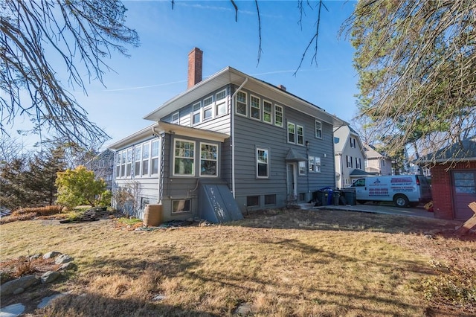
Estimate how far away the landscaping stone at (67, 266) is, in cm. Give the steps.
Edge pixels: (58, 268), (74, 264)
Real size ~ 27.2 cm
Size in the image = sqrt((74 - 58)**2 + (268 - 264)**2) = 16 px
Focal length ~ 220 px
Distance = focal length * real size / size in the image = 220 * 27.2 / 16 = 374.0 cm
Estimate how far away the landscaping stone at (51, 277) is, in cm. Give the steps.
Edge pixels: (40, 279), (60, 274)
Real size ~ 30.8 cm
Size in the image = sqrt((60 - 40)**2 + (279 - 274)**2) = 21 px
Distance = focal length * real size / size in the image = 220 * 30.8 / 21 = 322.7 cm
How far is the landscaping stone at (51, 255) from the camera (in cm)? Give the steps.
Edge pixels: (42, 257), (60, 252)
Real size ~ 37.0 cm
Size in the image = sqrt((60 - 42)**2 + (257 - 252)**2) = 19 px
Distance = focal length * real size / size in the image = 220 * 37.0 / 19 = 428.4 cm
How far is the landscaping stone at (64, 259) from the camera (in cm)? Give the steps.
Edge pixels: (54, 262), (71, 257)
Real size ~ 32.4 cm
Size in the image = sqrt((71 - 54)**2 + (262 - 257)**2) = 18 px
Distance = focal length * real size / size in the image = 220 * 32.4 / 18 = 396.0 cm
